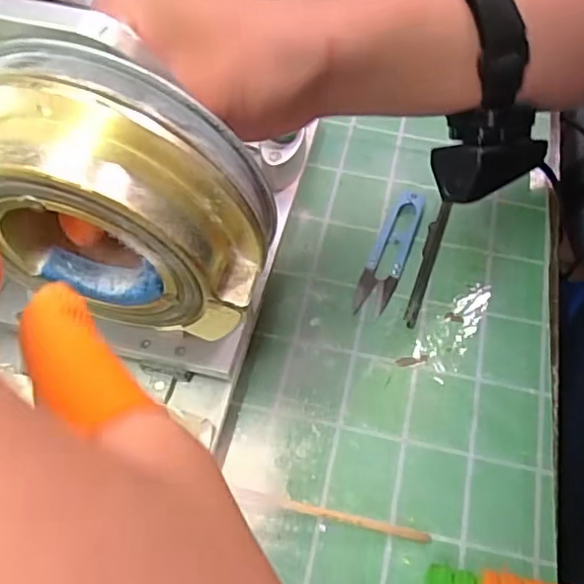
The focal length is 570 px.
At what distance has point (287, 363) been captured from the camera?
346 mm

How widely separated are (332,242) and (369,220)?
0.110ft

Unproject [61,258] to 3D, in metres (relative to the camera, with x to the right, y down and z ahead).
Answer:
(-0.091, -0.013, 0.231)

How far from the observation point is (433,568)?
0.275 meters

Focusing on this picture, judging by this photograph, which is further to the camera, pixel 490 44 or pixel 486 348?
pixel 486 348

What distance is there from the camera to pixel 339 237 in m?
0.393

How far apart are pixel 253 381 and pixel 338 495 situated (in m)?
0.083

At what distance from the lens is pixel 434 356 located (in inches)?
13.57

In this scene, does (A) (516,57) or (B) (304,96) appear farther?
(A) (516,57)

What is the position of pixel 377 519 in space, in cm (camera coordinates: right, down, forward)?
(4.6, 12.2, 29.7)

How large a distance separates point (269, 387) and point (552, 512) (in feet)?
0.567

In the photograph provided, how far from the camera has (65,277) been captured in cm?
23.1

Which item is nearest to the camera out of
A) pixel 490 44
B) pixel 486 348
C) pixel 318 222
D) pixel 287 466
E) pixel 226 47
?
pixel 226 47

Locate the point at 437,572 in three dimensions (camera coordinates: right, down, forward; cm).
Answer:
(7.3, 14.0, 27.4)

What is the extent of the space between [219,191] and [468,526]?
222mm

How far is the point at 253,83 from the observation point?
0.764ft

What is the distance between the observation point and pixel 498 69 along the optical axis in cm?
28.4

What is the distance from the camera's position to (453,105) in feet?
0.970

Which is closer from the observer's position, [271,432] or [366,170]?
[271,432]

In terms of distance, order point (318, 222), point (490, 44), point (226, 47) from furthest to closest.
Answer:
point (318, 222)
point (490, 44)
point (226, 47)

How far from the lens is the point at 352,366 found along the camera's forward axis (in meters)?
0.343

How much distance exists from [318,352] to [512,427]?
0.402ft

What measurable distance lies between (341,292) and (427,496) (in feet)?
0.449
